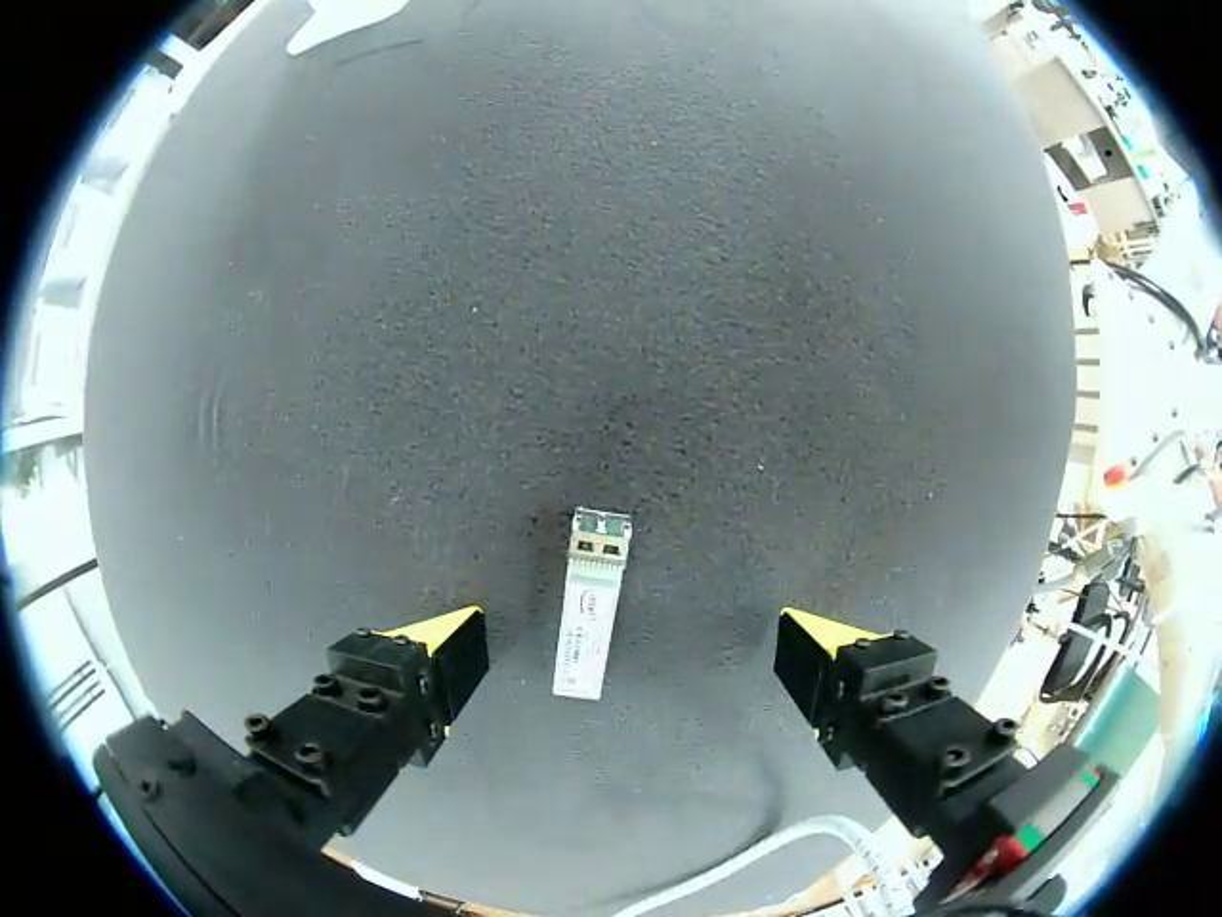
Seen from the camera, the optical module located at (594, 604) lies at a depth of 0.10 metres.
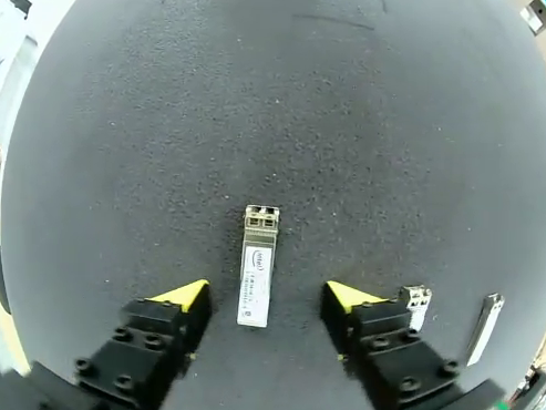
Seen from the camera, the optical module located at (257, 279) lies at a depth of 0.10 metres.
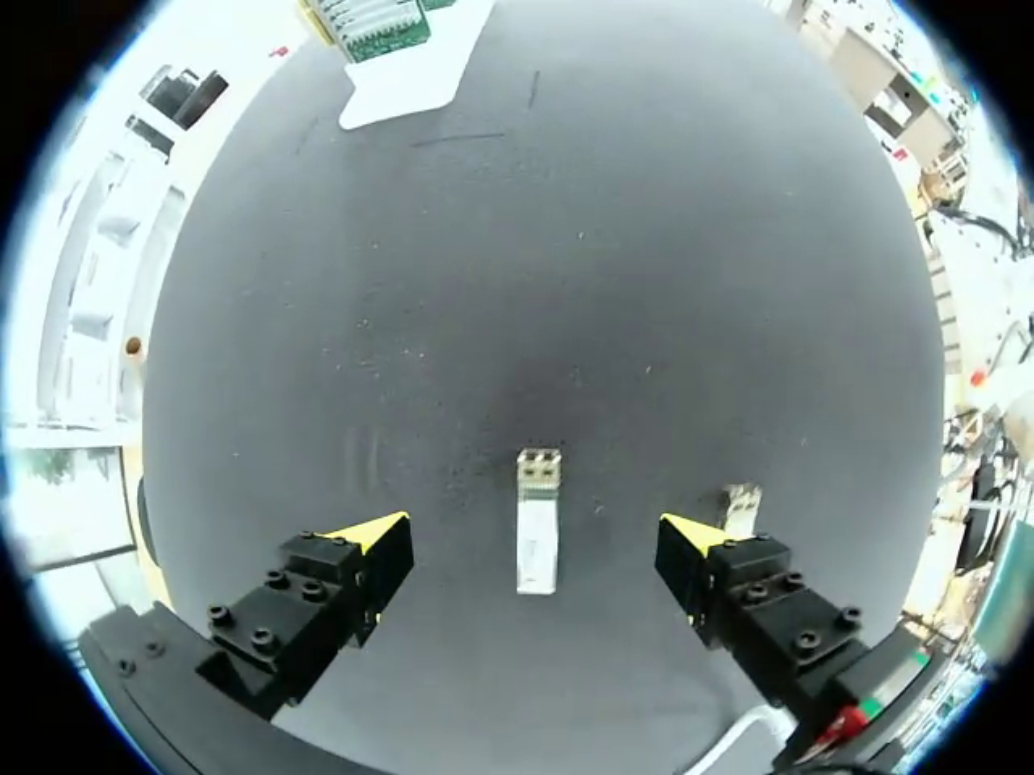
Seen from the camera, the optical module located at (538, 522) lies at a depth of 0.12 metres.
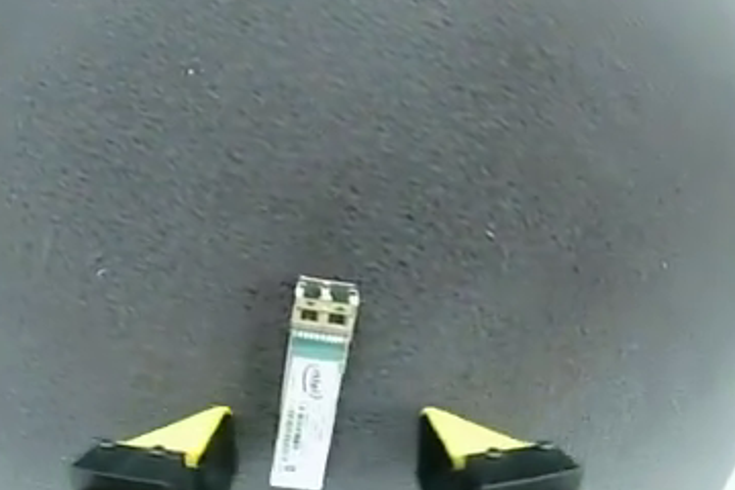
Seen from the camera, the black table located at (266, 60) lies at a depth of 0.10 metres.
